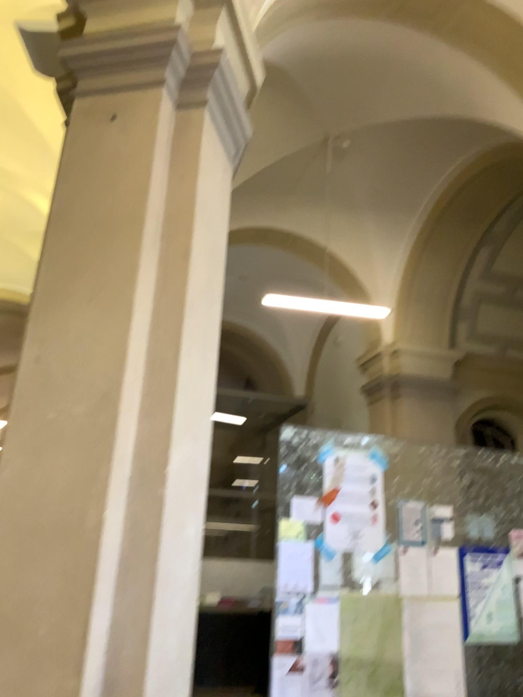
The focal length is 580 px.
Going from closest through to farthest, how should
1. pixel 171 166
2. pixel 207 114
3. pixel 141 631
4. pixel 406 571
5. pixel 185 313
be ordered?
pixel 141 631
pixel 185 313
pixel 171 166
pixel 207 114
pixel 406 571

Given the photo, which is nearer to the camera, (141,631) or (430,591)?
(141,631)

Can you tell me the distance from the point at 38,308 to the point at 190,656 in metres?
1.82

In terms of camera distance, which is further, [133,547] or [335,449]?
[335,449]

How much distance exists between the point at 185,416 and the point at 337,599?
5.36 ft

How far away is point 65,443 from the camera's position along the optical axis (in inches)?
101

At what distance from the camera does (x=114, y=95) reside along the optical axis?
3.27m

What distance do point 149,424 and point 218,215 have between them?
1.39m

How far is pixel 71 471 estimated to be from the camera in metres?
2.50

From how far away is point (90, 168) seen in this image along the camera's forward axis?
123 inches

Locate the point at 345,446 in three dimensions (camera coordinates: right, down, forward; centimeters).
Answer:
(56, 67, 394)

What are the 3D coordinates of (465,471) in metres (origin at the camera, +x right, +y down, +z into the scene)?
(1.46, 0.89, 4.19)

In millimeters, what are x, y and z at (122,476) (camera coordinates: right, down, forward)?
(-620, 576, 2586)

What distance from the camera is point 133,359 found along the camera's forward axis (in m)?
2.77

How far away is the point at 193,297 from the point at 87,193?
0.78 m

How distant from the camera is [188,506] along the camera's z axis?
9.29ft

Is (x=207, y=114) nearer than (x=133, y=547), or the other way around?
(x=133, y=547)

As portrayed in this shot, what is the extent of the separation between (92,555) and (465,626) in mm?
2658

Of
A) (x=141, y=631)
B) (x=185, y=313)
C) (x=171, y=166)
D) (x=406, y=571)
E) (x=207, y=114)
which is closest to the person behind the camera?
(x=141, y=631)

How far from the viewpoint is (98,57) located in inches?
130

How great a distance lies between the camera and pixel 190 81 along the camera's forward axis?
11.0 feet

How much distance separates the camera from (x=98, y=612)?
2.30 metres

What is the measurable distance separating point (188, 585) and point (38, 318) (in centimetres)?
147
